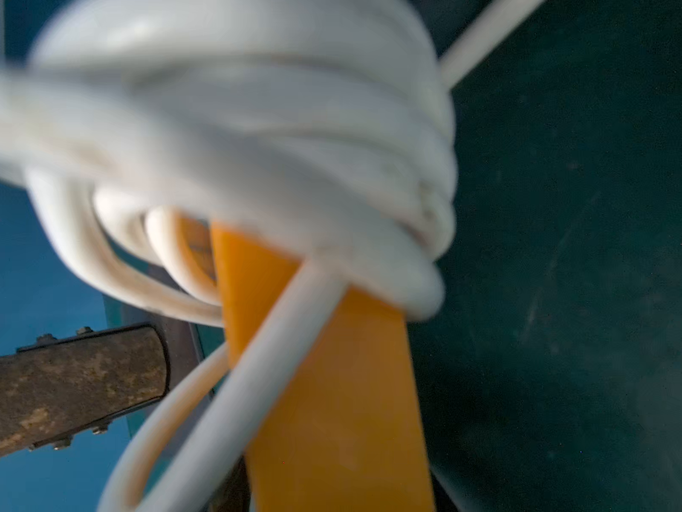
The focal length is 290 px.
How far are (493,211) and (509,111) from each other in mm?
22

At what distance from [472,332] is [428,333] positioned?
0.01 meters

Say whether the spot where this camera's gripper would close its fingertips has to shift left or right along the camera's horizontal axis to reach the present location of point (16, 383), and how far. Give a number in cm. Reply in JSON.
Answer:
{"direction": "left", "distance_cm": 17.6}

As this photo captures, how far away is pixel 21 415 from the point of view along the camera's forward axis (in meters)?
0.14

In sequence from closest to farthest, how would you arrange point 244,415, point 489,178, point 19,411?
point 244,415, point 489,178, point 19,411

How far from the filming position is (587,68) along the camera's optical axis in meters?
0.07

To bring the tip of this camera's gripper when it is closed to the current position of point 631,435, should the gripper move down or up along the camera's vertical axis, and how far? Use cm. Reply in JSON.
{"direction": "up", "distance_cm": 2.1}

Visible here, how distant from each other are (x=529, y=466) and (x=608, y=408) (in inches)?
0.92

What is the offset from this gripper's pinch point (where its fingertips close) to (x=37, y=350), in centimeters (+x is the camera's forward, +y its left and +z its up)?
(6.3, 17.4, 0.5)

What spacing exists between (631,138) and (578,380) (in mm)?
49

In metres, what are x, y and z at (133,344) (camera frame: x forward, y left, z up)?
(0.188, 0.147, -0.059)

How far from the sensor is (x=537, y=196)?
0.236 feet

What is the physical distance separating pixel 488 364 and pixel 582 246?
0.03 meters

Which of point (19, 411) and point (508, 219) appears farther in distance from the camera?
point (19, 411)

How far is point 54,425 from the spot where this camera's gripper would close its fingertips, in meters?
0.18

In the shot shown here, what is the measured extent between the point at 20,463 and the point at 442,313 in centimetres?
45.8

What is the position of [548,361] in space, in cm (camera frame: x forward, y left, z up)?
(7.1, -5.0, -2.4)

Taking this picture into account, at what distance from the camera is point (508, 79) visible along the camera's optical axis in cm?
7.5

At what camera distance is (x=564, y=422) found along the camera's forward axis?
7.0 centimetres

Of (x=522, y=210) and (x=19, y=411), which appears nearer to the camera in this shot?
(x=522, y=210)

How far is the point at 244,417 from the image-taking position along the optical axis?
0.06 metres

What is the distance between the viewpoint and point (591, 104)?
66mm

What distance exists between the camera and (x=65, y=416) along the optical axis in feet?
0.51

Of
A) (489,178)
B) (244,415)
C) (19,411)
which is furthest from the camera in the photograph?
(19,411)

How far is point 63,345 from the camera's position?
16.2 centimetres

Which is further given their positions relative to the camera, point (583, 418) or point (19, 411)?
point (19, 411)

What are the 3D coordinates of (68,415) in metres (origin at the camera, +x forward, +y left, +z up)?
(0.157, 0.167, -0.091)
